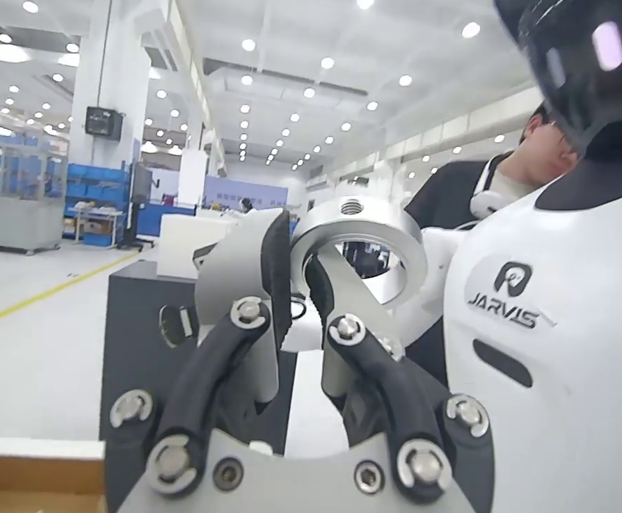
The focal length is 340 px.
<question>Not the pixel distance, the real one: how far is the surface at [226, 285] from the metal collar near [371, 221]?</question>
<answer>5.0 cm</answer>
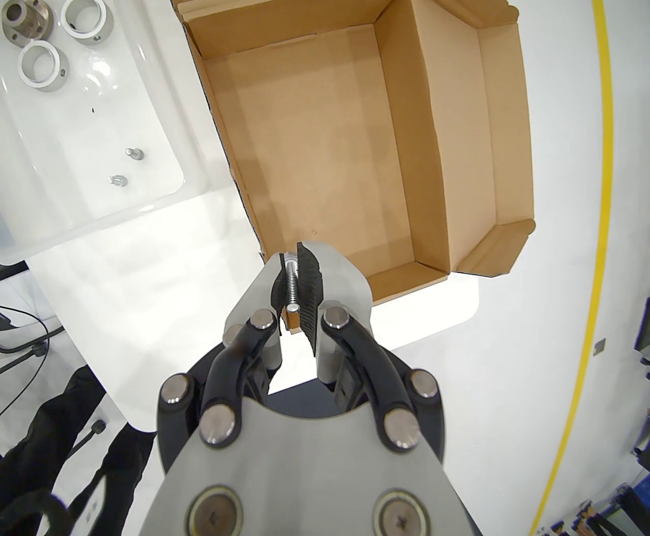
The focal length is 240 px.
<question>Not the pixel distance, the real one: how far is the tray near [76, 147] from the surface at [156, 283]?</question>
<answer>17.4 cm</answer>
